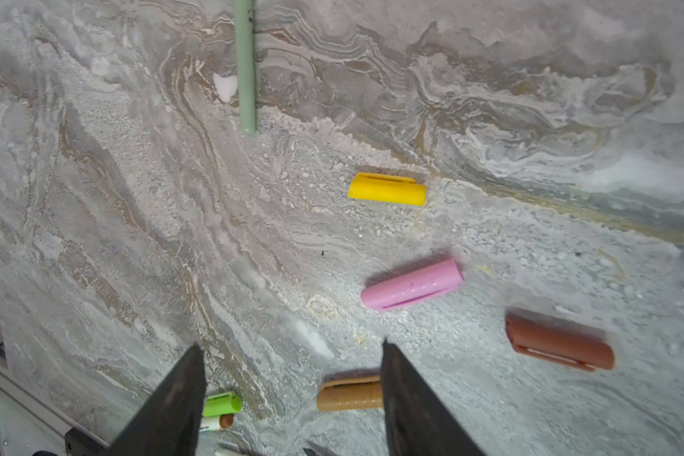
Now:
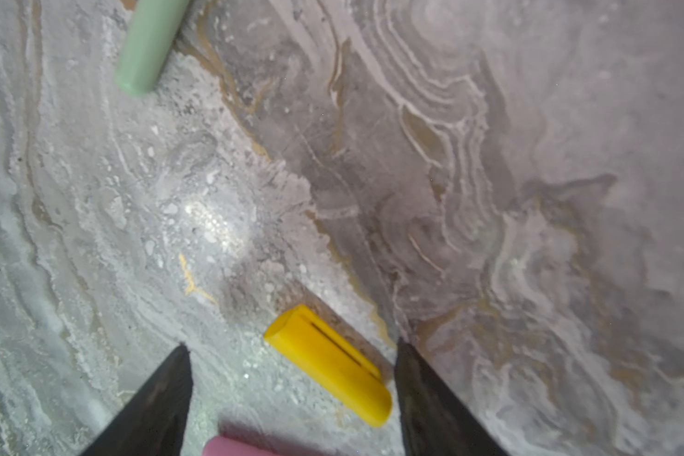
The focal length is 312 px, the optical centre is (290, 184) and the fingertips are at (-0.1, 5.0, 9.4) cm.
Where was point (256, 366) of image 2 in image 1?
[361, 228]
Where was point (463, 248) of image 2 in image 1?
[405, 93]
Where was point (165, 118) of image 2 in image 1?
[265, 137]
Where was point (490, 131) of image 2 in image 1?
[379, 44]
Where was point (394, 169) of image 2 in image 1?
[356, 85]
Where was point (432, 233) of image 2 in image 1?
[388, 97]
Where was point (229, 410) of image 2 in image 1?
[364, 269]
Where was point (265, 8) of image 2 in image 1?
[279, 69]
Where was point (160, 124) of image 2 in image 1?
[264, 140]
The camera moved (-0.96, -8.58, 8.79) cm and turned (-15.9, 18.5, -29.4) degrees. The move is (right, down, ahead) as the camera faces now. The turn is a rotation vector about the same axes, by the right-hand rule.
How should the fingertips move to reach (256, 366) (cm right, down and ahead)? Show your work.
Same point in image 1: (361, 228)
Lens distortion: small
Corrected for the turn = (361, 228) rotated by (15.9, -18.5, 29.4) degrees = (254, 147)
Shift in y = 147 - 366 = -219 px
Pixels from centre = 147 - 184 = -37 px
Depth = (focal length × move down - pixels from centre × move ahead) / shift = (312 × (-8.58) - (-37) × 8.79) / (-219) = (-2676.96 - (-325.23)) / (-219) = -2351.73 / (-219) = 10.7 cm
Right of the camera ≈ -1.2 cm
Down from the camera ≈ 5.8 cm
Offset = (right, down, depth) - fingertips = (-1.2, 5.8, 10.7) - (-0.1, 5.0, 9.4) = (-1.1, 0.8, 1.3) cm
Between the fingers? maybe
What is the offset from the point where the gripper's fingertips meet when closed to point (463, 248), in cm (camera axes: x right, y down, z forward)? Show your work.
Same point in image 1: (405, 93)
Lens distortion: small
Corrected for the turn = (405, 93) rotated by (15.9, -18.5, 29.4) degrees = (360, 52)
Shift in y = 52 - 248 = -196 px
Pixels from centre = 52 - 184 = -132 px
Depth = (focal length × move down - pixels from centre × move ahead) / shift = (312 × (-8.58) - (-132) × 8.79) / (-196) = (-2676.96 - (-1160.28)) / (-196) = -1516.68 / (-196) = 7.7 cm
Right of the camera = (x - centre x) × depth / focal length = (463 - 290) × 7.7 / 312 = 4.3 cm
Down from the camera = (y - centre y) × depth / focal length = (248 - 184) × 7.7 / 312 = 1.6 cm
Offset = (right, down, depth) - fingertips = (4.3, 1.6, 7.7) - (-0.1, 5.0, 9.4) = (4.4, -3.4, -1.7) cm
Between the fingers? no
